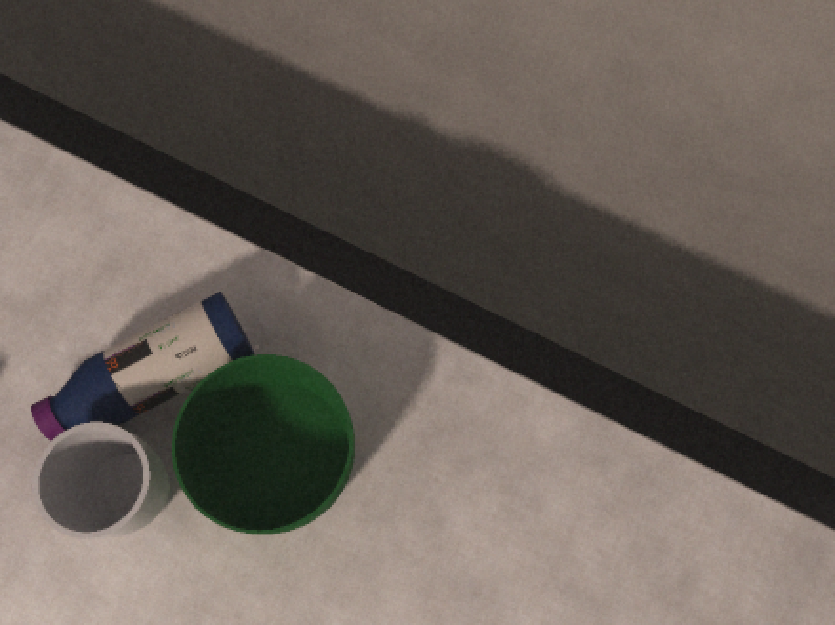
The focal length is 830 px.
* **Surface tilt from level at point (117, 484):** 0 degrees
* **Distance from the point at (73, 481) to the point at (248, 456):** 120 millimeters
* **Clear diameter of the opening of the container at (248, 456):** 113 millimeters
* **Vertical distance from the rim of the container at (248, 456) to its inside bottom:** 59 millimeters
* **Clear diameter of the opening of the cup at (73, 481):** 66 millimeters
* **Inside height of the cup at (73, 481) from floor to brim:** 69 millimeters
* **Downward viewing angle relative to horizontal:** 73 degrees
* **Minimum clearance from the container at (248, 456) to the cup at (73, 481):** 14 millimeters
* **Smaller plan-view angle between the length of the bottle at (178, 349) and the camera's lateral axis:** 29 degrees
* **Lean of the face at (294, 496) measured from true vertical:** 90 degrees
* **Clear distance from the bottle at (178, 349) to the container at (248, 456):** 12 millimeters
